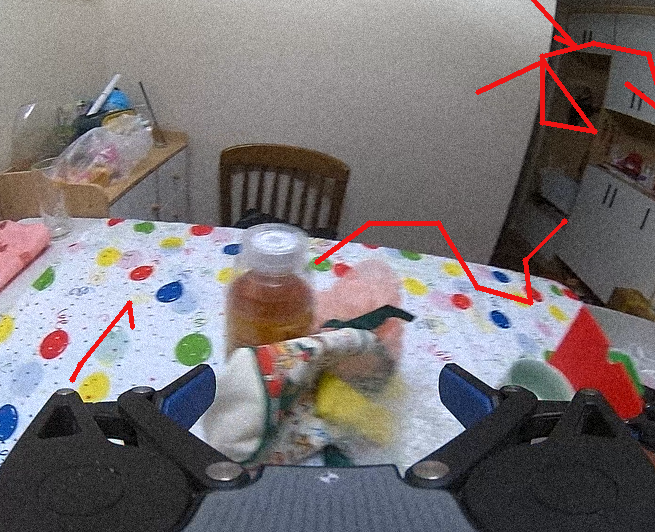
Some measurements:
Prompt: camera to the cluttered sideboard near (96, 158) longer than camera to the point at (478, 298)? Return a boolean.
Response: true

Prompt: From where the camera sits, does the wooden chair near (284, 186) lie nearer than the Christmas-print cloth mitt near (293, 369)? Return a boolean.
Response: false

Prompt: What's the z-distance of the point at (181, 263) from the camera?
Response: 51.8 cm

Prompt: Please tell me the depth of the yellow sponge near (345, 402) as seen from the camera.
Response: 28.9 cm

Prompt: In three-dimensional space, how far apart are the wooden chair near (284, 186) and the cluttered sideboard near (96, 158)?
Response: 70.4 cm

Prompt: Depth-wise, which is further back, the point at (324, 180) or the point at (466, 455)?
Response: the point at (324, 180)

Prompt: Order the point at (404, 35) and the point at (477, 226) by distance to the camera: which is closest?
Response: the point at (404, 35)

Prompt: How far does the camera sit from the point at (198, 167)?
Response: 119.3 cm

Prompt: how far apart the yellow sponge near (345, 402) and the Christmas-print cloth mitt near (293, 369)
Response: 10.1 cm

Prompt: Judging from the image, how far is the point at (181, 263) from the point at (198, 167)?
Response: 80.1 cm

